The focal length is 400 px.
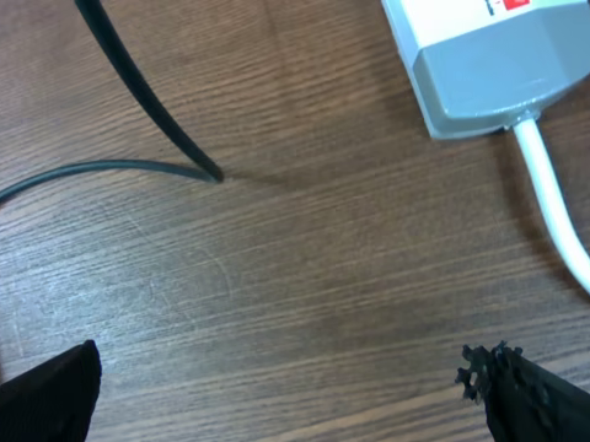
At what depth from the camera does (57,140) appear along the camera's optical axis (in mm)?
191

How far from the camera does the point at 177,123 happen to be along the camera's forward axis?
6.59 inches

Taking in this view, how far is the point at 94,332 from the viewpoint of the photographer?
17.7cm

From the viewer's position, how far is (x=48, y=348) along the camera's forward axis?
17.9 cm

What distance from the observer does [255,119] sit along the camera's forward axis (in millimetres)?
178

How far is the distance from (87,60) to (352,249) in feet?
0.515

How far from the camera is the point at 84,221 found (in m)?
0.184

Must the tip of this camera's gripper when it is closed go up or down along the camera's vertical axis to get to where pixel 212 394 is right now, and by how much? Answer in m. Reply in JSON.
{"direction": "down", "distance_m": 0.039}

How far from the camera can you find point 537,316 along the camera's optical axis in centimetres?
15.3

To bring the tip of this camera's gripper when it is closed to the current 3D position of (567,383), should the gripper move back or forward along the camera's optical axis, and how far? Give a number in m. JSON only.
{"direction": "back", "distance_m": 0.021}

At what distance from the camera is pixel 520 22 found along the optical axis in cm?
14.6

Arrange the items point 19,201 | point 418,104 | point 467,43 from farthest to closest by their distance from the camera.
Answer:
point 19,201
point 418,104
point 467,43

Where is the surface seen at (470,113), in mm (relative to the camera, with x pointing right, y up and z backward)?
(64, 39, -145)

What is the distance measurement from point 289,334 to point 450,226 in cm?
7.9

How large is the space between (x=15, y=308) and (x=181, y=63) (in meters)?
0.139

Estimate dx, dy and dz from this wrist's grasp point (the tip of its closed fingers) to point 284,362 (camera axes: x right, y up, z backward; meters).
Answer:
(-0.003, -0.024, -0.069)

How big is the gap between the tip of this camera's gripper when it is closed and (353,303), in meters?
0.073

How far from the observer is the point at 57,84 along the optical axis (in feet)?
0.637

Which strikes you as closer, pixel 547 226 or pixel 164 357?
pixel 547 226

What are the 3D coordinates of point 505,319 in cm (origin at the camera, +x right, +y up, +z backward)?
(8.2, -3.8, -15.4)

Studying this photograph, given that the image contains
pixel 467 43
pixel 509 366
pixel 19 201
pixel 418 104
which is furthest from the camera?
pixel 19 201

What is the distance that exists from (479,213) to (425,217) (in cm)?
2.1

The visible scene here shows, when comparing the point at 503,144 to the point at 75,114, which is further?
the point at 75,114

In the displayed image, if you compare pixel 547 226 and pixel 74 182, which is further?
pixel 74 182

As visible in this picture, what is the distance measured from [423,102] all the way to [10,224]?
197mm

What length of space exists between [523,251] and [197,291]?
5.28 inches

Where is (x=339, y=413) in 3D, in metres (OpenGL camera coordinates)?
(0.018, -0.077, -0.159)
